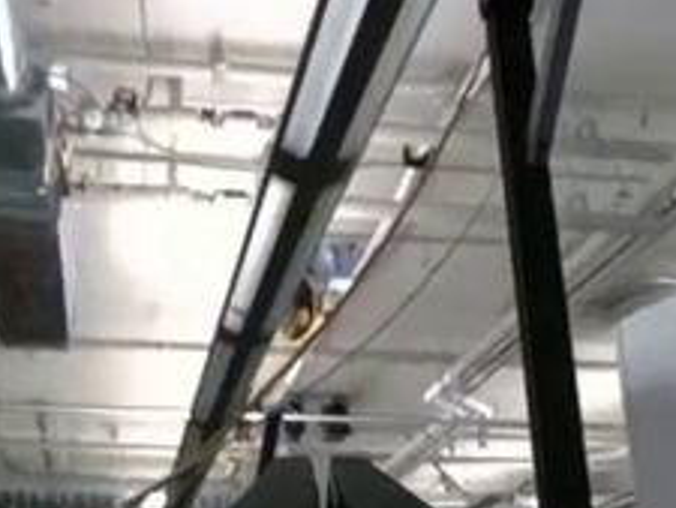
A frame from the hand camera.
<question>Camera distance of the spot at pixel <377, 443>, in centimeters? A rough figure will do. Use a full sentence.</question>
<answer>From the viewpoint of this photo, the spot at pixel <377, 443> is 476 cm away.</answer>
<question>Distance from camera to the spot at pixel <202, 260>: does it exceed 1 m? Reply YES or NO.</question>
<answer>YES</answer>
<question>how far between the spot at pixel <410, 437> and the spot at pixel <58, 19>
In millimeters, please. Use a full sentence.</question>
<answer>The 3D distance between the spot at pixel <410, 437> and the spot at pixel <58, 19> comes to 2847 mm.</answer>
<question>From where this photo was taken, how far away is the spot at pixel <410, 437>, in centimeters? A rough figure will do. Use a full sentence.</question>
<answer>The camera sees the spot at pixel <410, 437> at a depth of 471 cm.</answer>
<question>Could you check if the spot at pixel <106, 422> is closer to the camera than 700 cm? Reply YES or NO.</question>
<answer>YES</answer>
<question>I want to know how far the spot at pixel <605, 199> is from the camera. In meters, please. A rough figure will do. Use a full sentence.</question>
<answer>The z-distance from the camera to the spot at pixel <605, 199> is 3.32 m.</answer>
